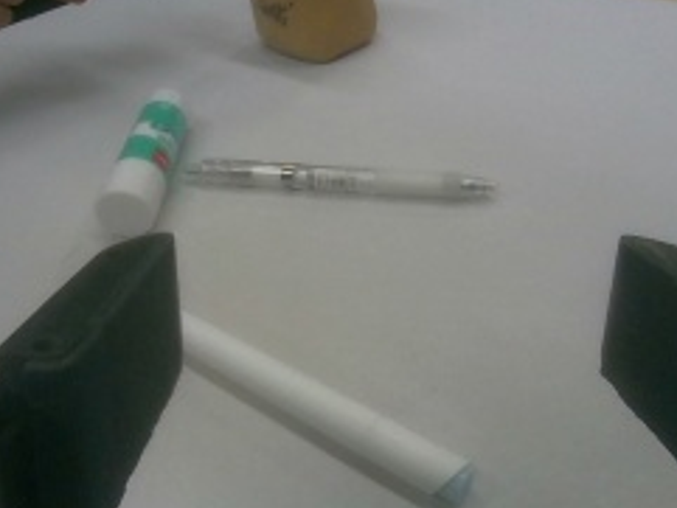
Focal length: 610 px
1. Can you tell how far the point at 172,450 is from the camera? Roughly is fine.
It's about 0.19 m away.
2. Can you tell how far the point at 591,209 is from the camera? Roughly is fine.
It's about 0.25 m away.
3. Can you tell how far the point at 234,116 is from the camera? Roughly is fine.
It's about 0.35 m away.
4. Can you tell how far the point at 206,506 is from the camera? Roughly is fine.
It's about 0.18 m away.
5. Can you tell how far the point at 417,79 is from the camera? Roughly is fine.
It's about 0.36 m away.
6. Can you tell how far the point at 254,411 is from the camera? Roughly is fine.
It's about 0.20 m away.
